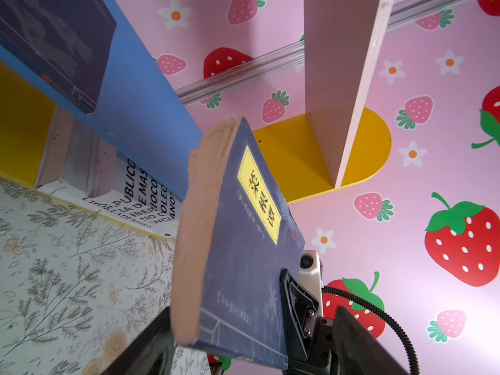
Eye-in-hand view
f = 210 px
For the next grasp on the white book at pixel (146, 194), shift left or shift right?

left

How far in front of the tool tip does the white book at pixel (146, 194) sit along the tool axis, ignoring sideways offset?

9.0 in

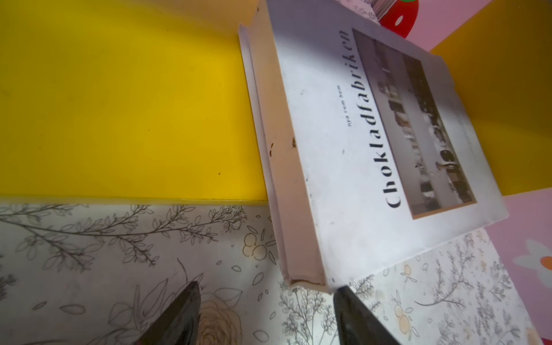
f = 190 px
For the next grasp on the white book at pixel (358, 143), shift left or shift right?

right

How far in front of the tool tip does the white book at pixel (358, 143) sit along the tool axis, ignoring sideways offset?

2.0 in

